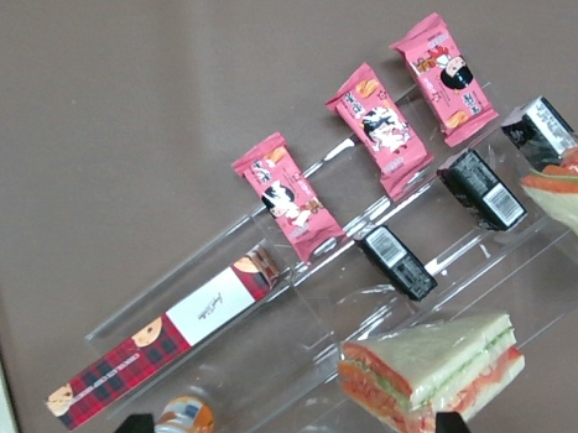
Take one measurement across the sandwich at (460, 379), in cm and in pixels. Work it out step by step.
Actual size ≈ 13.8 cm
Edges: (357, 402), (523, 366)
Size in the image = sqrt((523 - 357)^2 + (402 - 366)^2) = 170 px
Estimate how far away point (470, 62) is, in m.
0.526
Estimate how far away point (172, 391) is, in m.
0.549
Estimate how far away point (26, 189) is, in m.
0.537
